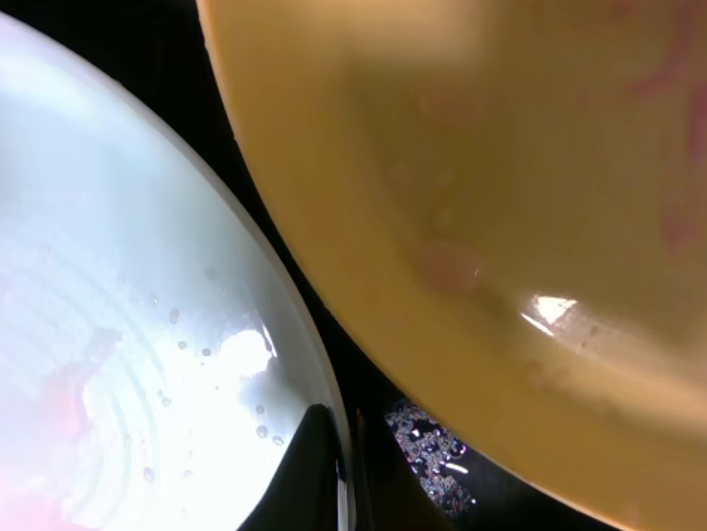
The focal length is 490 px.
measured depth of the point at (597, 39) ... 7.9 cm
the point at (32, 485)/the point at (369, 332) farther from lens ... The point at (32, 485)
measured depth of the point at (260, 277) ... 9.2 cm
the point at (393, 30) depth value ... 7.9 cm
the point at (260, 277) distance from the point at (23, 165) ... 5.1 cm
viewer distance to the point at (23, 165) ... 9.0 cm
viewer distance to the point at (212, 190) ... 8.8 cm
